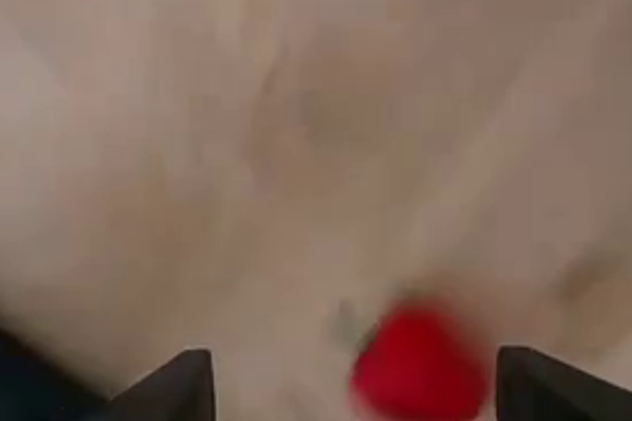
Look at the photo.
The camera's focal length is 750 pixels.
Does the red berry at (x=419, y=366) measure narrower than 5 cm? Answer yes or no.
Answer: Yes.
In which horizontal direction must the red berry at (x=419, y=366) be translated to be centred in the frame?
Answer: Left.
